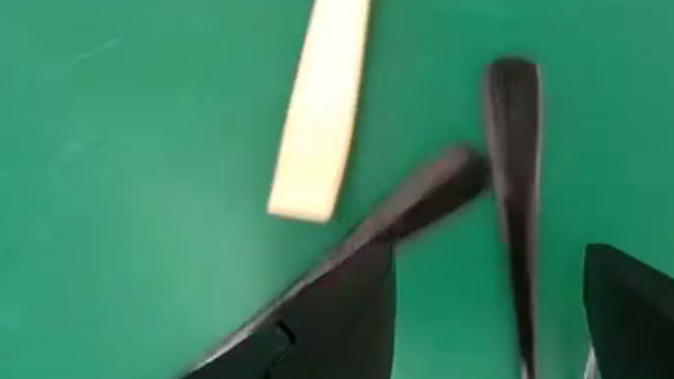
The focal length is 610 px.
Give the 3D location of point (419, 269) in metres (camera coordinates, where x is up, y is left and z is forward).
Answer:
(-0.023, -0.025, 0.178)

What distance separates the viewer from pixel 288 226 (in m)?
0.184

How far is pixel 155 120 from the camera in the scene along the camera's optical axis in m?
0.192

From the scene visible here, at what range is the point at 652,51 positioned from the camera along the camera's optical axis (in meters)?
0.168

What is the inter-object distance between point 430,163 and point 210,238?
0.069 m

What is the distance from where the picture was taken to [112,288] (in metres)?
0.192

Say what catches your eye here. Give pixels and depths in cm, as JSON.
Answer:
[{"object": "dark fork", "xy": [514, 198], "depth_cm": 17.3}, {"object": "tan fork", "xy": [331, 38], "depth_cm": 17.8}]

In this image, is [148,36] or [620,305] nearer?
[620,305]

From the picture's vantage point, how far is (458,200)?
176mm

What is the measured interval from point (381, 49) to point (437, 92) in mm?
21

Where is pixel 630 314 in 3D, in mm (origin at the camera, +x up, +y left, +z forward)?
(-18, -42, 81)

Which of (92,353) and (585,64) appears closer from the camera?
(585,64)

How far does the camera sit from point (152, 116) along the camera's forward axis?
0.192 m

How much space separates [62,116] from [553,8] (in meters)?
0.152

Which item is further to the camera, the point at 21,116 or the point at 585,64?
the point at 21,116

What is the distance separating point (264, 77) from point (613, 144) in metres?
0.107

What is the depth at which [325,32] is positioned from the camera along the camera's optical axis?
178 mm

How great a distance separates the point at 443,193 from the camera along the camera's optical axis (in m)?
0.177
